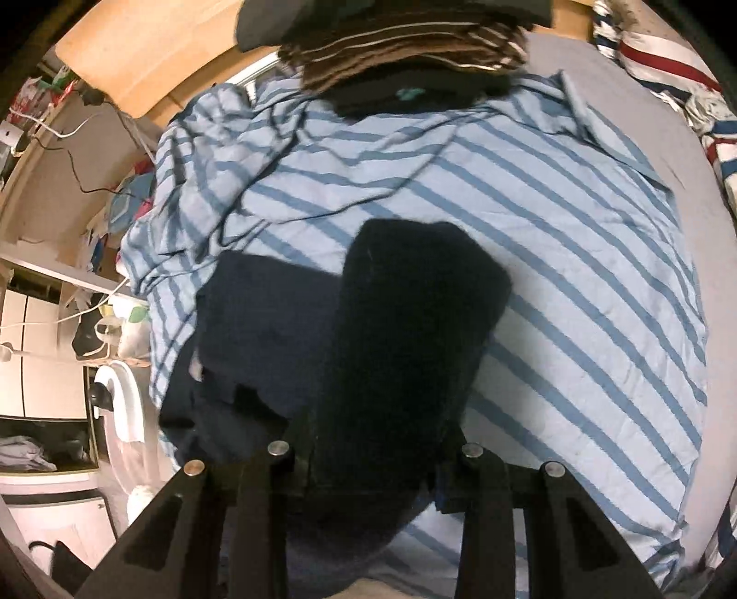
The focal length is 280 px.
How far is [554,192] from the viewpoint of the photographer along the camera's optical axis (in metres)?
0.199

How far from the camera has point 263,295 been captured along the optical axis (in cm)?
22.9

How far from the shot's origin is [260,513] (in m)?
0.052

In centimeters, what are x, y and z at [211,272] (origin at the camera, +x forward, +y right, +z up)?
(26.5, -16.5, 5.2)

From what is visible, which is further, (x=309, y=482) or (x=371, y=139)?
(x=371, y=139)

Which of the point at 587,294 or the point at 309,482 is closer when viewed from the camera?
the point at 309,482

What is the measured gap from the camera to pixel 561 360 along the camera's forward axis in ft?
0.594

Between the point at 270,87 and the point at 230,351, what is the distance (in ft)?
1.091

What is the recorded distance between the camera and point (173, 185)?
0.264 m

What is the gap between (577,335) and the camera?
17.9 cm

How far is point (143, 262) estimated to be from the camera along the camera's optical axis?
0.866 ft

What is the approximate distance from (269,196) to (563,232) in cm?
27.9

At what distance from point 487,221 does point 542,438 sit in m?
0.183

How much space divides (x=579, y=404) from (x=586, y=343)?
48 mm

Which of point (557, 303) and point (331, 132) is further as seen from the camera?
point (331, 132)

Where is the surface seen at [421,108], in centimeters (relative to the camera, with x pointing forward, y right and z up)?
(23.4, 5.7, 22.5)

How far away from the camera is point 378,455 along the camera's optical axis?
7.8 centimetres

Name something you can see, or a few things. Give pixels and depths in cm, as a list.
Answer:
- striped shirt (575, 276): 18.6 cm
